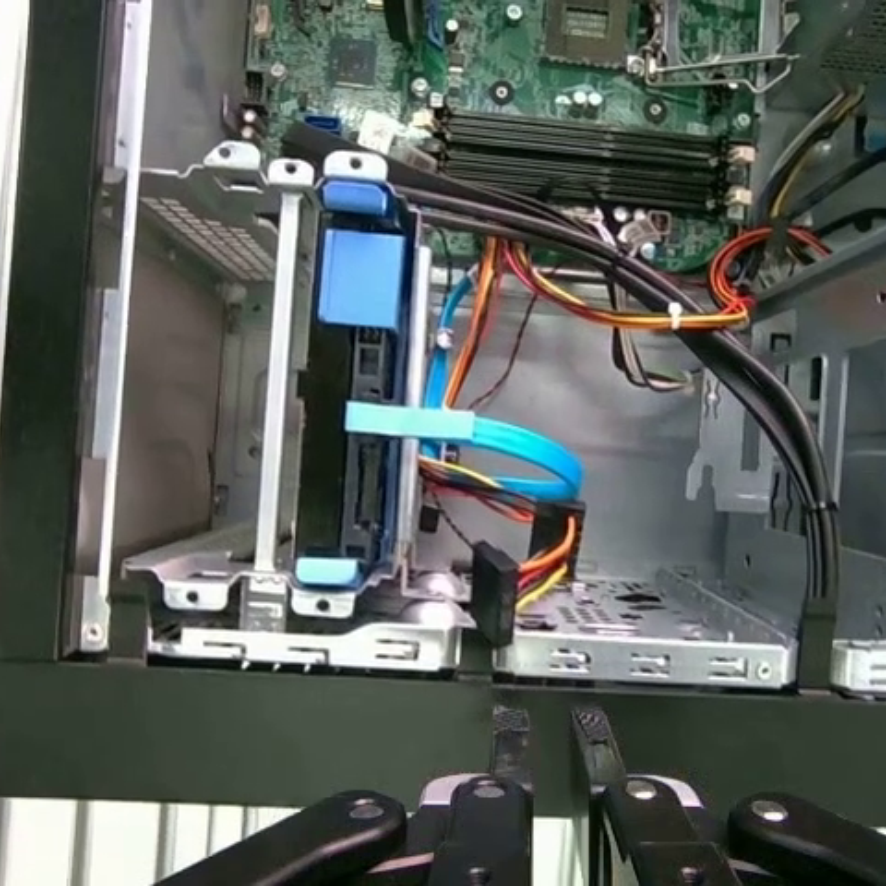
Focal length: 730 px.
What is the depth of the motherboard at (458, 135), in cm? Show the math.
Real size ≈ 24.0 cm
Edges: (250, 135), (754, 135)
Size in pixels = 754 - 250 = 504 px
Depth = focal length * real size / size in pixels = 730 * 24.0 / 504 = 34.8 cm
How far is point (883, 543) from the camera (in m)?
0.228
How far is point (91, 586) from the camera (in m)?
0.190
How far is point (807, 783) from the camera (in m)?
0.198
